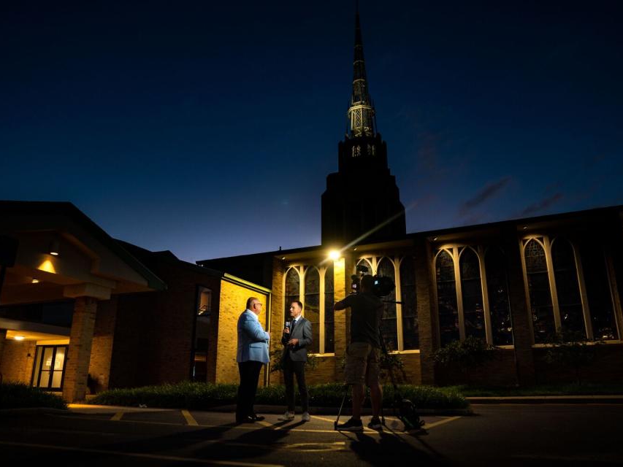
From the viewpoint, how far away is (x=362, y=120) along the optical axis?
72.3 m

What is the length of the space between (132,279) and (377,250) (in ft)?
44.0

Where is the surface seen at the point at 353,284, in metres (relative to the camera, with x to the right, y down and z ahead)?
(0.70, 0.86, 7.04)

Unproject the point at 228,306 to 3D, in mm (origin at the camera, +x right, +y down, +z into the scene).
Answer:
(-3989, 3501, 20319)

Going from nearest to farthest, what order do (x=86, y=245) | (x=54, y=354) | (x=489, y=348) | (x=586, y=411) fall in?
(x=586, y=411), (x=86, y=245), (x=489, y=348), (x=54, y=354)

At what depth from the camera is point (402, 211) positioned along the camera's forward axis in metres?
63.5

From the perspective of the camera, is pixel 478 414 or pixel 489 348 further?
pixel 489 348

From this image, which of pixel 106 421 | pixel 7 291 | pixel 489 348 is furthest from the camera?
pixel 489 348

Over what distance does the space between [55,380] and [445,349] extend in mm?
19403

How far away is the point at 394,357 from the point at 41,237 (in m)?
14.0

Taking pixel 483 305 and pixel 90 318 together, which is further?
pixel 483 305

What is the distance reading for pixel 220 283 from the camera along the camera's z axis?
19.9 m

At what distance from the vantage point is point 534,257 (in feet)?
66.1

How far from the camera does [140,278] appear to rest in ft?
46.7

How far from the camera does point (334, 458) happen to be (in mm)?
3881

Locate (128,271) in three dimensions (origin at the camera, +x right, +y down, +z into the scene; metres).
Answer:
(-5.97, 1.26, 13.89)

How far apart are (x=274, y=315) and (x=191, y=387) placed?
36.0 ft

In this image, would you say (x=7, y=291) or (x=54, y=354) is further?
(x=54, y=354)

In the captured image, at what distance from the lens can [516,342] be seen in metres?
18.5

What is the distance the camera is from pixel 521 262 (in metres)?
19.8

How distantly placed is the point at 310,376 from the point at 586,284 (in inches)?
553

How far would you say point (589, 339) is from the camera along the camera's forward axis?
18.0 metres

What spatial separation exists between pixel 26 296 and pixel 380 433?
15604 mm
